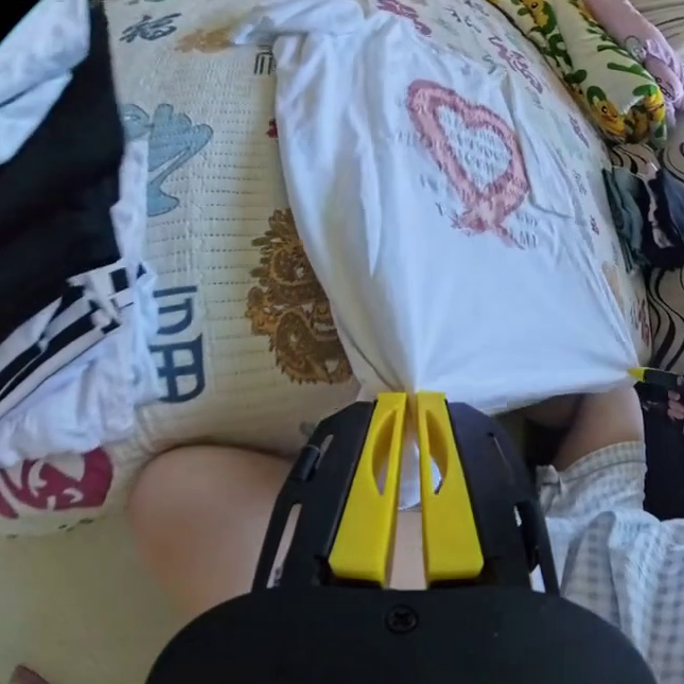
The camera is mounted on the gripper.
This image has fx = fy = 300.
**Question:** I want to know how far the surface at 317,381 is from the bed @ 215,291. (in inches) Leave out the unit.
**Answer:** 5.5

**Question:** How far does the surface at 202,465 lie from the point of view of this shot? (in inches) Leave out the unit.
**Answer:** 10.5

